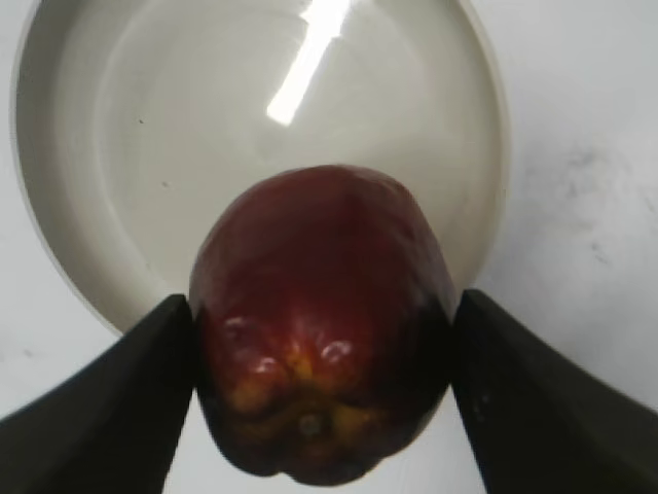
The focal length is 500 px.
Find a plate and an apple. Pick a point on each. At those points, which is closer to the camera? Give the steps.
Plate: at (158, 107), depth ≈ 23.4 cm
Apple: at (323, 301), depth ≈ 9.6 cm
Depths: 9.6 < 23.4
Closer: apple
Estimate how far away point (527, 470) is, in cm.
8.3
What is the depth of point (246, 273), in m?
0.10
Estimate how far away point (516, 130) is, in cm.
20.7
